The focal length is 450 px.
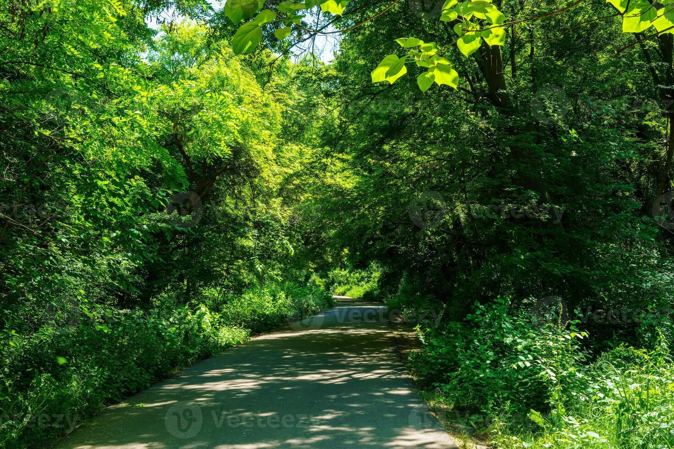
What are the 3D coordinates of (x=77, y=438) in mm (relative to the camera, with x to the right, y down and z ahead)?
(-3034, 2509, 5324)

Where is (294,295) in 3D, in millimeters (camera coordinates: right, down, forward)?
(-2319, 3873, 24875)

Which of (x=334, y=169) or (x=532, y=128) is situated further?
(x=334, y=169)

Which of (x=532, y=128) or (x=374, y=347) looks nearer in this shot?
(x=532, y=128)

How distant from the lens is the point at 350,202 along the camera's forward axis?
12875 millimetres

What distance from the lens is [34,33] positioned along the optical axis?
580cm

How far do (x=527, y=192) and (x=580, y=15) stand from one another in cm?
613

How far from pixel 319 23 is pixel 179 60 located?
1786 centimetres

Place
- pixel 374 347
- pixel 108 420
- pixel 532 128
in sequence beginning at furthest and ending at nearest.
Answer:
pixel 374 347 → pixel 532 128 → pixel 108 420

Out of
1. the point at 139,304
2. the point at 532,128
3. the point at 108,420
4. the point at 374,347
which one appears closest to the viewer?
the point at 108,420

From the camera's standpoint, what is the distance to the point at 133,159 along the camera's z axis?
22.8ft

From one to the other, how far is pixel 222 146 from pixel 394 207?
177 inches

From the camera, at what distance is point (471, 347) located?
6754 mm

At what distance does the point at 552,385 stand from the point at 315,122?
33.6ft

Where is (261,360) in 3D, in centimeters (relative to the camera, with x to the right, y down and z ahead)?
(-180, 325, 1084)

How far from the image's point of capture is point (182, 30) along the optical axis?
2097 cm

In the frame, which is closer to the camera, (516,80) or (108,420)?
(108,420)

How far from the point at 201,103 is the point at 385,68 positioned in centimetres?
821

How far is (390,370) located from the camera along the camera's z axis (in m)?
9.77

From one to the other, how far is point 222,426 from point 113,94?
5.72 meters

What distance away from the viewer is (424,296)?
41.9 feet

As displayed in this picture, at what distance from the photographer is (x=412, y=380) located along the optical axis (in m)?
8.64

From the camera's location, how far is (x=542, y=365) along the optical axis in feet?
17.7
